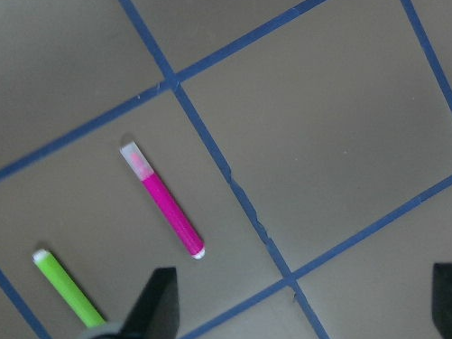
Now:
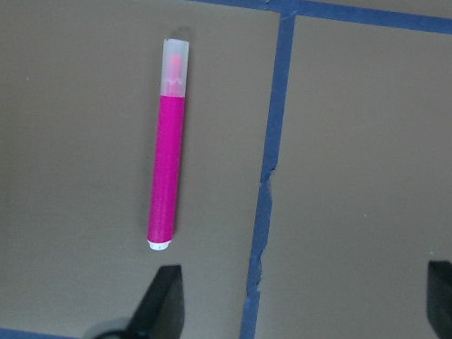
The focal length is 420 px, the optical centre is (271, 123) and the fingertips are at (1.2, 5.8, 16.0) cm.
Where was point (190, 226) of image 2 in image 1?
[208, 232]
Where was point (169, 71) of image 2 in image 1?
[135, 165]
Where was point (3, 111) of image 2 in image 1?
[61, 247]
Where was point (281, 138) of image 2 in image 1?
[222, 153]
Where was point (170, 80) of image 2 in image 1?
[139, 169]
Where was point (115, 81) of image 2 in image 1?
[108, 189]
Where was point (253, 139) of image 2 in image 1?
[208, 165]
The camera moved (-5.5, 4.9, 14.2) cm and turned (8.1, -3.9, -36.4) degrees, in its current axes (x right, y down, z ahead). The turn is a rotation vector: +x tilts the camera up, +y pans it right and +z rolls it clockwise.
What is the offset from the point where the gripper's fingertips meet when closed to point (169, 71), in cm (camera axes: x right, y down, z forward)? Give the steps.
Same point in image 1: (135, 165)
Lens distortion: small
Without the rotation = (135, 165) rotated by (-8.1, 3.9, 36.4) degrees = (147, 140)
Shift in y = 140 - 71 = 69 px
Pixels from centre = 140 - 123 = 17 px
Depth = (focal length * move down - pixels from centre * move ahead) / shift = (420 * 4.9 - 17 * 14.2) / 69 = (2058 - 241.4) / 69 = 1816.6 / 69 = 26.3 cm
Right of the camera = (x - centre x) * depth / focal length = (169 - 271) * 26.3 / 420 = -6.4 cm
Down from the camera = (y - centre y) * depth / focal length = (71 - 123) * 26.3 / 420 = -3.3 cm
From the fingertips = (right, down, depth) - fingertips = (-6.4, -3.3, 26.3) - (1.2, 5.8, 16.0) = (-7.6, -9.1, 10.3) cm
Between the fingers? no
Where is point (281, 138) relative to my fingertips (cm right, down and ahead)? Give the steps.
Same point in image 1: (222, 153)
Lens distortion: small
Without the rotation = (222, 153) rotated by (-8.1, 3.9, 36.4) degrees = (222, 183)
Shift in x = 222 - 281 = -59 px
Pixels from centre = 222 - 271 = -49 px
Depth = (focal length * move right - pixels from centre * move ahead) / shift = (420 * (-5.5) - (-49) * 14.2) / (-59) = (-2310 - (-695.8)) / (-59) = -1614.2 / (-59) = 27.4 cm
Right of the camera = (x - centre x) * depth / focal length = (281 - 271) * 27.4 / 420 = 0.7 cm
Down from the camera = (y - centre y) * depth / focal length = (138 - 123) * 27.4 / 420 = 1.0 cm
From the fingertips = (right, down, depth) - fingertips = (0.7, 1.0, 27.4) - (1.2, 5.8, 16.0) = (-0.5, -4.8, 11.4) cm
Between the fingers? no
